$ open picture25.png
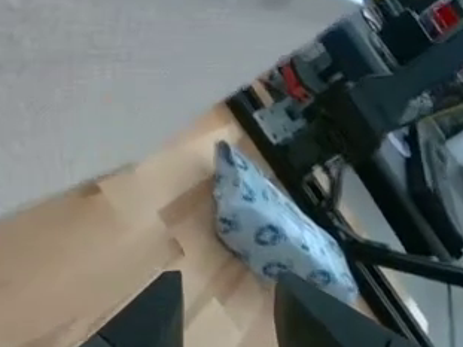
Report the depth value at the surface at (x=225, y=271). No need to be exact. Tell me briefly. Somewhere near 49 cm.
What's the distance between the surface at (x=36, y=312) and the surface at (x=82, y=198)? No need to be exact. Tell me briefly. The distance is about 11 cm.
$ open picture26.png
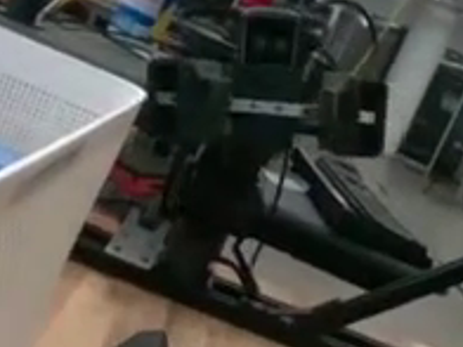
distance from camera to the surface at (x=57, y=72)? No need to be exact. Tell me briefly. Approximately 48 cm.
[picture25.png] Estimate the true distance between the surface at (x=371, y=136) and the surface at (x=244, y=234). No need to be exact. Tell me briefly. Close to 24 cm.
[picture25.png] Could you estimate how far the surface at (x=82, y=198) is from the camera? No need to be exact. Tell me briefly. 38 cm or so.
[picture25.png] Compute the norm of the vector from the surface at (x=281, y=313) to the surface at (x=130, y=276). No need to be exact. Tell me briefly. Around 30 cm.
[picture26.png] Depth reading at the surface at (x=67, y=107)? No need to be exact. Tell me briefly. Roughly 48 cm from the viewpoint.
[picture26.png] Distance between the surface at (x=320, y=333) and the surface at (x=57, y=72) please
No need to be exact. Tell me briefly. Looks like 44 cm.
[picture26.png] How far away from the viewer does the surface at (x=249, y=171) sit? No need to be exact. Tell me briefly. About 78 cm.
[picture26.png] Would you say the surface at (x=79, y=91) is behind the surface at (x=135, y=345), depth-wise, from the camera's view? yes
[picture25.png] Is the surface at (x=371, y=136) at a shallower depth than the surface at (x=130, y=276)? no
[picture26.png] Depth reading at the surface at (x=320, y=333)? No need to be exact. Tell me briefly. 80 cm.
